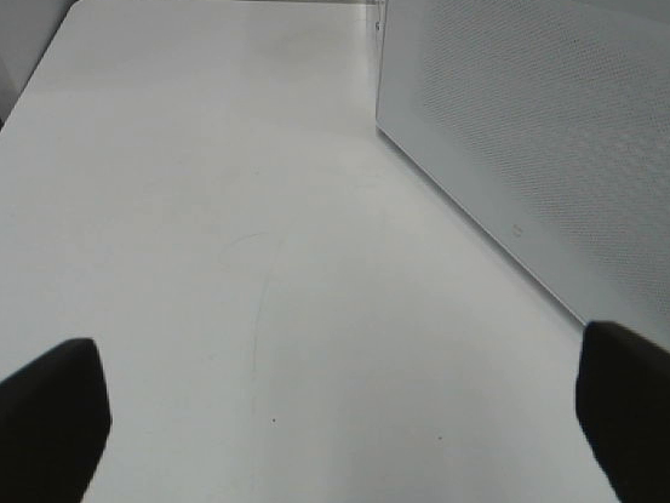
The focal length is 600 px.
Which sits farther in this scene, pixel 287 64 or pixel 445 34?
pixel 287 64

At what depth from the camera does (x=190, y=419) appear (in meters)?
0.377

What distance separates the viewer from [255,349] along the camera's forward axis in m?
0.408

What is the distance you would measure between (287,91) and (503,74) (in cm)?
26.8

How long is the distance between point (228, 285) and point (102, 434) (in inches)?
12.75

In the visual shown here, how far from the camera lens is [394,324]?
42.2 cm

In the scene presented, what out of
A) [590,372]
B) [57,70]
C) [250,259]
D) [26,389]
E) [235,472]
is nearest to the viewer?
[26,389]

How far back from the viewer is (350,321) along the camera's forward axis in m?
0.423

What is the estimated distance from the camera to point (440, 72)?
0.439 m

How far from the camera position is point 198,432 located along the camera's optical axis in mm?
372

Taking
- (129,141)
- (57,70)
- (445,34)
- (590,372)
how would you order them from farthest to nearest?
(57,70) → (129,141) → (445,34) → (590,372)

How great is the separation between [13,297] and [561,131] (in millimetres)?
390

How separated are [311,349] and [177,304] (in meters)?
0.104

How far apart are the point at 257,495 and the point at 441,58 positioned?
316mm

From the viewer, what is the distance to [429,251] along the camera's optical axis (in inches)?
18.27

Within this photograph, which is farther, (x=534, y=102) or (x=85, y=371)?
(x=534, y=102)

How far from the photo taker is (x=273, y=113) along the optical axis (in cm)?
57.4

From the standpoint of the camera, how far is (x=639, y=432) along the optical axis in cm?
10.1

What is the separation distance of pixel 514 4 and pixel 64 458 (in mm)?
344

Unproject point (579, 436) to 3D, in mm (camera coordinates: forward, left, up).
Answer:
(370, -150, -113)

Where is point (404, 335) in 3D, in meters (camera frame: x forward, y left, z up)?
(0.416, -0.048, -0.058)

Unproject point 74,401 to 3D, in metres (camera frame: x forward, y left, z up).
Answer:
(0.109, 0.046, -0.027)

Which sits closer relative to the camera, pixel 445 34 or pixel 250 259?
pixel 445 34
